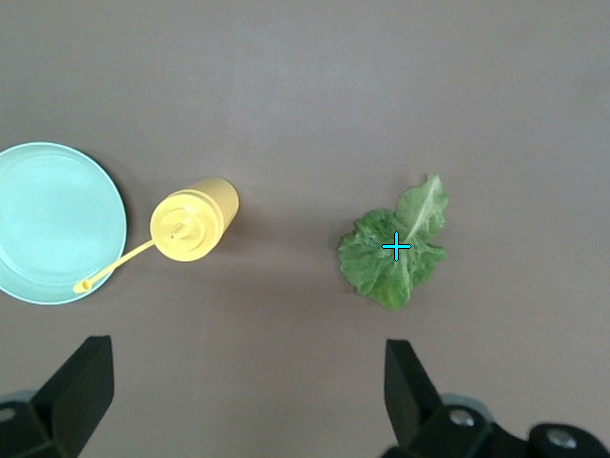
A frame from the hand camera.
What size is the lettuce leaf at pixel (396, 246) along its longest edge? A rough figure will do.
167 millimeters.

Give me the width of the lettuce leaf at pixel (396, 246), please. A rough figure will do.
107 millimeters.

